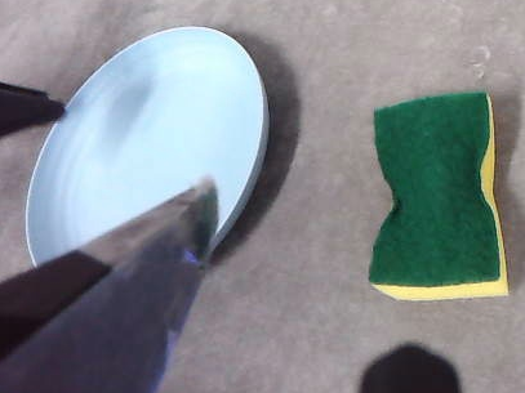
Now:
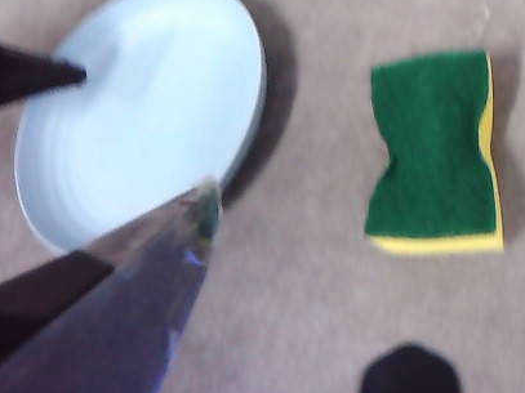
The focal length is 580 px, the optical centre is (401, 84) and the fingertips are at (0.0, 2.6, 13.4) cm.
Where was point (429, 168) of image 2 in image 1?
[432, 211]
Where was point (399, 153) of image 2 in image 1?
[402, 196]
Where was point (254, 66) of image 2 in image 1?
[257, 107]
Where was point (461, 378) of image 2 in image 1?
out of view
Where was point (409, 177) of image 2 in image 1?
[413, 220]
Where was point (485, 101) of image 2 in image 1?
[487, 142]
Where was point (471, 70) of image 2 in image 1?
[472, 111]
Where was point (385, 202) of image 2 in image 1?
[389, 247]
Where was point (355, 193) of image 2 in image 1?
[359, 239]
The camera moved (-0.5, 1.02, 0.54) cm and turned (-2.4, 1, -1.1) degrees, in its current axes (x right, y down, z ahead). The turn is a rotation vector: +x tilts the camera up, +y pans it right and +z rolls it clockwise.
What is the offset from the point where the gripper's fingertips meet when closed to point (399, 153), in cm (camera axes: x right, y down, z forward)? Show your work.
Same point in image 1: (402, 196)
Lens distortion: small
Corrected for the turn = (402, 196) rotated by (2.4, -1, 1.1) degrees = (390, 171)
Parallax in y = 171 - 153 = 18 px
Pixels from centre = 171 - 84 = 87 px
Depth = (focal length * move down - pixels from centre * move ahead) / parallax = (580 * 1.02 - 87 * 0.54) / 18 = (591.6 - 46.98) / 18 = 544.62 / 18 = 30.3 cm
Right of the camera = (x - centre x) * depth / focal length = (399 - 401) * 30.3 / 580 = -0.1 cm
Down from the camera = (y - centre y) * depth / focal length = (153 - 84) * 30.3 / 580 = 3.6 cm
Offset = (right, down, depth) - fingertips = (-0.1, 3.6, 30.3) - (0.0, 2.6, 13.4) = (-0.1, 1.0, 16.9) cm
Between the fingers? no
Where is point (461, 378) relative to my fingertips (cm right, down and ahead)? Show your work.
Same point in image 1: out of view, so can't triangulate
Depth ≈ 27.7 cm
Right of the camera ≈ 2.8 cm
Down from the camera ≈ 13.9 cm
Offset = (right, down, depth) - fingertips = (2.8, 13.9, 27.7) - (0.0, 2.6, 13.4) = (2.8, 11.3, 14.3) cm
Between the fingers? no
